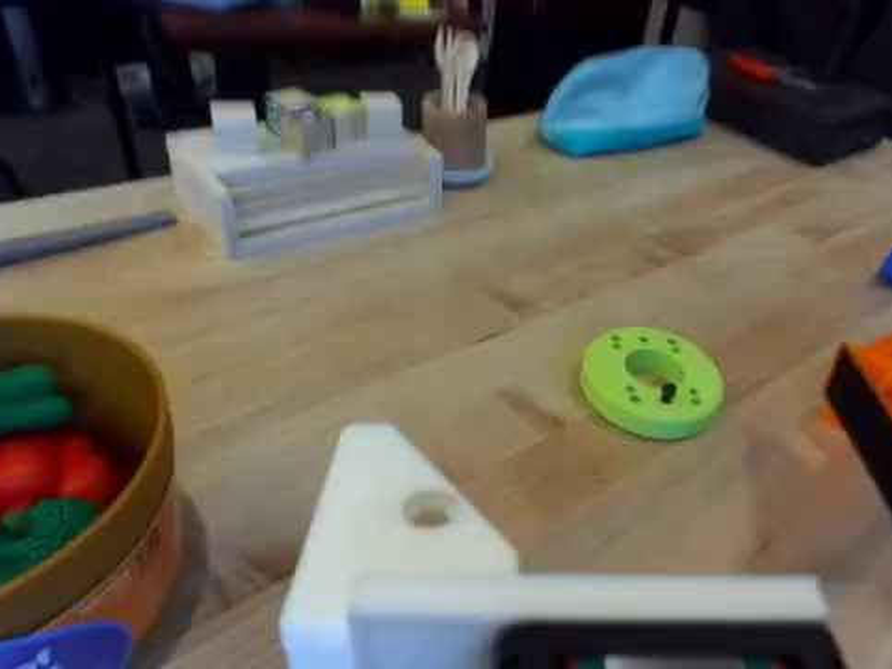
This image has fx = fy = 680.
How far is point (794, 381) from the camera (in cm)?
46.2
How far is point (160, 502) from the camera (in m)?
0.23
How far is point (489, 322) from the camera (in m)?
0.47
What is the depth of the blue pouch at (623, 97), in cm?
68.7
